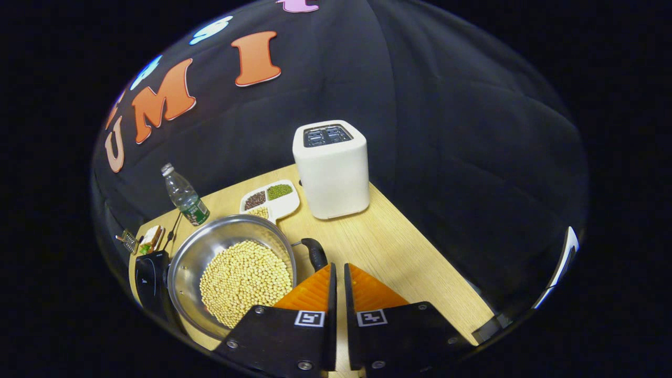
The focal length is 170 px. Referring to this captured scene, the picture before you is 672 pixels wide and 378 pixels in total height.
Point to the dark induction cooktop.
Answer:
(149, 281)

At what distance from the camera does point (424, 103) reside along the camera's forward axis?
0.471 meters

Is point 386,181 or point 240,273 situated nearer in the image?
point 240,273

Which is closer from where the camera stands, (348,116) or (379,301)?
(379,301)

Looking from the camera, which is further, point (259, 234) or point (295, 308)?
point (259, 234)

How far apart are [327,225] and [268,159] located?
17.02 inches

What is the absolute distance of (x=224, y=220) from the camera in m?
0.262

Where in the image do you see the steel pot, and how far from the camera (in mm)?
(231,273), 219 mm

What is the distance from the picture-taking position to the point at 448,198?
0.552 meters

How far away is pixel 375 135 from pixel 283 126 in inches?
15.10

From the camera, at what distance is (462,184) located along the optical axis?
0.476 m

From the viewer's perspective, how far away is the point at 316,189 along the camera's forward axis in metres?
0.265

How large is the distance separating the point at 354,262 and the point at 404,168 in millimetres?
594

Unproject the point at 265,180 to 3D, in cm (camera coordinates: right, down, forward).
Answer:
(-22.7, -4.4, 49.8)

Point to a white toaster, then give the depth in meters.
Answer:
(332, 168), 0.246 meters

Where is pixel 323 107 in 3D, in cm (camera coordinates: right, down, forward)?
(-5.1, -35.9, 54.7)

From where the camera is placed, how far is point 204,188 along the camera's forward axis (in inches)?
21.20

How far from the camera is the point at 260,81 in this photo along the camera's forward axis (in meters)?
0.411

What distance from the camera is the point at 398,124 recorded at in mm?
618

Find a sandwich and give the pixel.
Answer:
[151,239]

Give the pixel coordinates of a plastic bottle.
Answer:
(185,195)

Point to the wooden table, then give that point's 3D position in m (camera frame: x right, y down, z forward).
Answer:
(415, 273), at (0.110, 0.129, 0.195)

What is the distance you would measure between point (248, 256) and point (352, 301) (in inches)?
9.49
